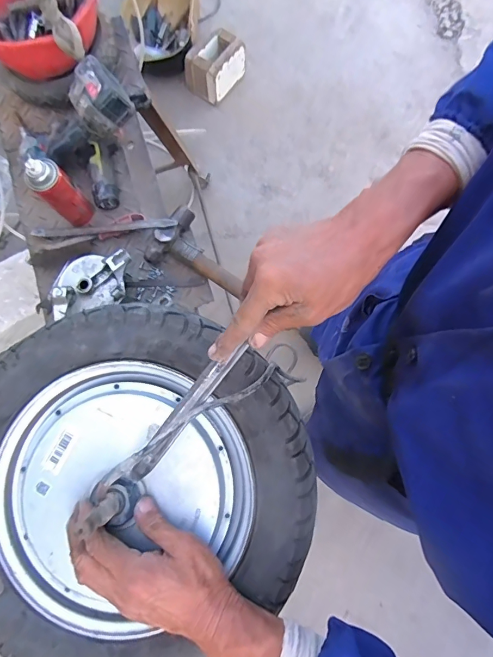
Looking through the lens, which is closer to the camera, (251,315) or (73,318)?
(251,315)

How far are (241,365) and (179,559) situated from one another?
7.39 inches

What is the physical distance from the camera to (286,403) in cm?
44.2

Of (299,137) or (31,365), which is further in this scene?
(299,137)

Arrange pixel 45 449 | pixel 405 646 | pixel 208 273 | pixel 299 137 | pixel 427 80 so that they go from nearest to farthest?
pixel 45 449 < pixel 208 273 < pixel 405 646 < pixel 299 137 < pixel 427 80

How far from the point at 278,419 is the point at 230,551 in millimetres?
144

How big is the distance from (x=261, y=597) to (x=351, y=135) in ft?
6.29

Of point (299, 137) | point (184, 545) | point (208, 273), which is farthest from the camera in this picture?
point (299, 137)

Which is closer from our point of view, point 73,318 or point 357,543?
point 73,318

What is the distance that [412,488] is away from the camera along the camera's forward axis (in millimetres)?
363

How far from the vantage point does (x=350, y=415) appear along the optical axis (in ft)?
1.67

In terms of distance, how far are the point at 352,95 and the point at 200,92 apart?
2.307 ft

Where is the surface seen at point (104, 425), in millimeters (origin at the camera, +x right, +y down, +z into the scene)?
(-148, 100, 440)

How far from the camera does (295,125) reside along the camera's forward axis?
183.2 cm

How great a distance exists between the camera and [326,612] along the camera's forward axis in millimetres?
1406

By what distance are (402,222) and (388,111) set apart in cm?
194.9

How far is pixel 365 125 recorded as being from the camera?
1927 mm

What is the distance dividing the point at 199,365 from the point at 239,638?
0.793ft

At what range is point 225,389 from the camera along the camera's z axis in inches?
17.46

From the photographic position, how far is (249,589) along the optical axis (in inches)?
16.58

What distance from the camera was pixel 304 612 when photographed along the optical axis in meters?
1.42

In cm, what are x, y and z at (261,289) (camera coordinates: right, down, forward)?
(1.1, -3.0, 32.2)

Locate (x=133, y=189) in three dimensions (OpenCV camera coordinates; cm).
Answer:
(-23.5, -28.8, 87.5)
